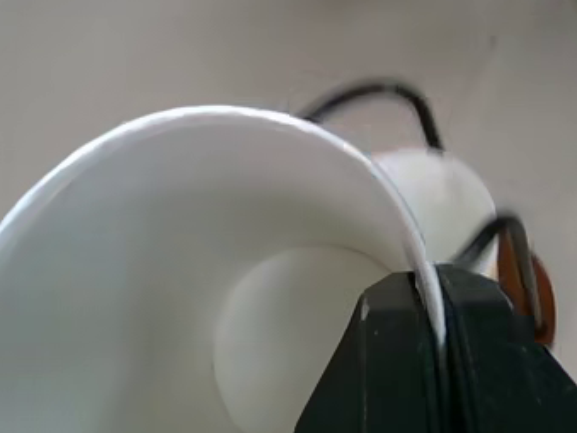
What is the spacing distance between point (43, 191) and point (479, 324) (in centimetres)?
6.0

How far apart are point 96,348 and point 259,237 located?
3.6cm

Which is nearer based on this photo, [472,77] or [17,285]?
[17,285]

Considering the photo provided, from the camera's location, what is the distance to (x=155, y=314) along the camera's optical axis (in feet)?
0.422

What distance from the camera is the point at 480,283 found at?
3.10 inches

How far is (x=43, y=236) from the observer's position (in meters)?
0.098

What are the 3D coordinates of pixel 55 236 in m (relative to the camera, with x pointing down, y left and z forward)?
(0.003, 0.033, 0.099)

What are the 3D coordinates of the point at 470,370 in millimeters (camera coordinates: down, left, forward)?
(16, -19, 67)

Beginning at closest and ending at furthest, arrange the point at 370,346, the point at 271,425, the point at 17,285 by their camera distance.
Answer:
1. the point at 370,346
2. the point at 17,285
3. the point at 271,425

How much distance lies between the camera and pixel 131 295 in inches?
4.77

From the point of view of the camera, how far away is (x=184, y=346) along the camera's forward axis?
0.452 ft

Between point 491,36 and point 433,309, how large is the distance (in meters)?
0.311

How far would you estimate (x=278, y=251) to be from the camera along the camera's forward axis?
0.139 m

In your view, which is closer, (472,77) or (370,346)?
(370,346)

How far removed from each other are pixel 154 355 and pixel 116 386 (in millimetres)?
11

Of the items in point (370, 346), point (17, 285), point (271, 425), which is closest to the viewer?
point (370, 346)

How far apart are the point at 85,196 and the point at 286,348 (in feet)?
0.196

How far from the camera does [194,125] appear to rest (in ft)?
0.284

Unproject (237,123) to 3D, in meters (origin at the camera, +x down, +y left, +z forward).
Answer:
(-0.012, 0.006, 0.085)

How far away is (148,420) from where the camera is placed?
0.126 m

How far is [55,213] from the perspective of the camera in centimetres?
9.7

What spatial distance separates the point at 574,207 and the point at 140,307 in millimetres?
241
